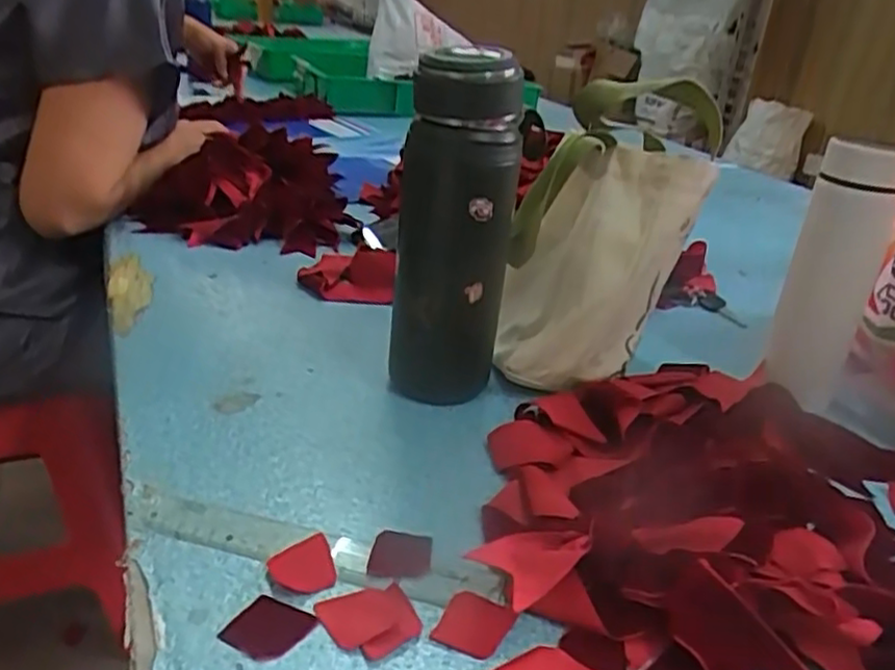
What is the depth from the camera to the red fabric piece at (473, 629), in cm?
36.6
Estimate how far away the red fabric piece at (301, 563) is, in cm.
38.9
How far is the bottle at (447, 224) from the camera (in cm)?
52.9
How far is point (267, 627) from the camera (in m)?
0.350
